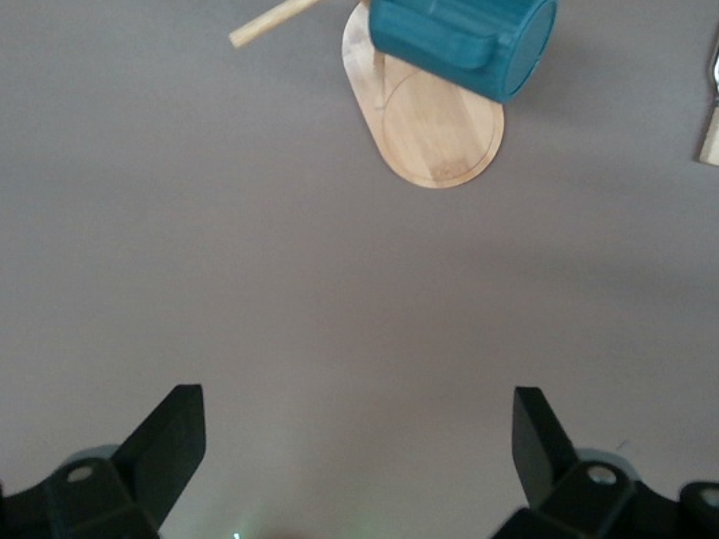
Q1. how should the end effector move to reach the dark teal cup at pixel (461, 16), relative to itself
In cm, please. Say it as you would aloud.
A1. Five centimetres to the right, then sixteen centimetres up, then fifteen centimetres forward

